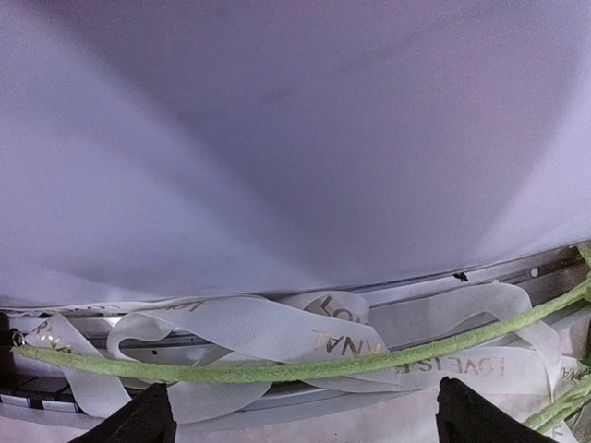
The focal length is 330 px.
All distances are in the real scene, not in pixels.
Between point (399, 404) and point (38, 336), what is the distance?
0.538 feet

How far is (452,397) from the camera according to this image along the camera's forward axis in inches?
3.15

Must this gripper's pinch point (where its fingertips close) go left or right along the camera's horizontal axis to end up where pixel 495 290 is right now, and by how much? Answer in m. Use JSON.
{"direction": "right", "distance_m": 0.104}

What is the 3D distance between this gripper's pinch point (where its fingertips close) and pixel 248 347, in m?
0.033

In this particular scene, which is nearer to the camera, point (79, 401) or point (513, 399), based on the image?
point (79, 401)

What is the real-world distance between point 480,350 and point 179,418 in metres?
0.137

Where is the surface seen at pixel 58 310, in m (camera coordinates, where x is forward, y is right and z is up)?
(0.119, -0.110, -0.041)

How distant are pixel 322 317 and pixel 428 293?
0.199 ft

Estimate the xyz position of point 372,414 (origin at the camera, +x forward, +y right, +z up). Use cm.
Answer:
(11.7, 3.2, -8.0)

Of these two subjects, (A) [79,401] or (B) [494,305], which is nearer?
(A) [79,401]

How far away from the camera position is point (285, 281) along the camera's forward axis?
0.119 m

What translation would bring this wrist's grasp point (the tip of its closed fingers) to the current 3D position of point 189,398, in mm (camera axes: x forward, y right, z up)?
(16, -43, -18)

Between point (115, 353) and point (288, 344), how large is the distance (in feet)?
0.246

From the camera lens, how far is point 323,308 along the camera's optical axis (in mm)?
128

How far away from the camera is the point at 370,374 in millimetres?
122

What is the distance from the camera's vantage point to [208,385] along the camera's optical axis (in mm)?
114

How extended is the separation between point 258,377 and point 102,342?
73 mm

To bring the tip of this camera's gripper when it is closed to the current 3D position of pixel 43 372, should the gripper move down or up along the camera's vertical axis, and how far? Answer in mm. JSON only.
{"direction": "down", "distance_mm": 22}

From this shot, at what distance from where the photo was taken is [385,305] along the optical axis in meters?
0.147

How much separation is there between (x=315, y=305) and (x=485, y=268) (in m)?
0.099

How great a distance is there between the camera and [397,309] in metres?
0.147

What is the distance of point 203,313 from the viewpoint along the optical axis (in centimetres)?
12.2

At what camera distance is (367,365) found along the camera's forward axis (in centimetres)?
12.3

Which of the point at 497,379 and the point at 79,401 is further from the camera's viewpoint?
the point at 497,379

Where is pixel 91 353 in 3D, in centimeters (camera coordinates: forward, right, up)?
(11.6, -9.0, -5.8)
